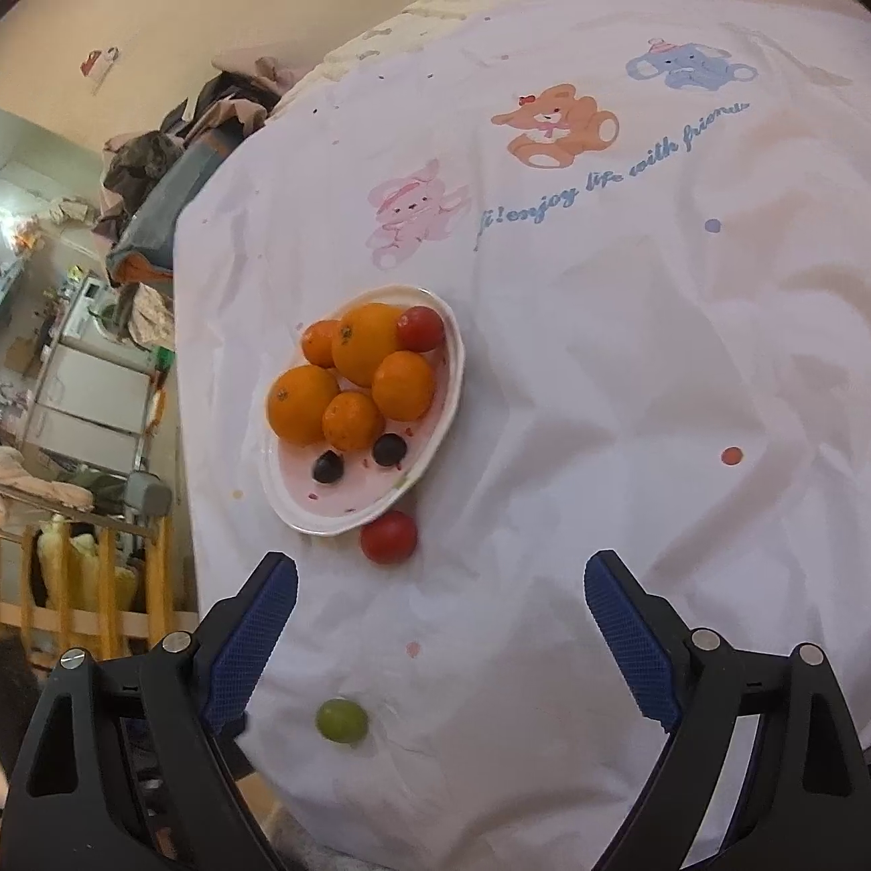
From this photo, how wide is the red tomato? Answer in a sentence. The red tomato is approximately 30 mm in width.
The white tablecloth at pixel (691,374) or the white plate: which one is nearer the camera? Answer in a sentence. Of the white tablecloth and the white plate, the one in front from the camera's view is the white tablecloth.
How far off is the green grape from whoever took this picture? Answer in a sentence. Measured from the camera, the green grape is 206 mm away.
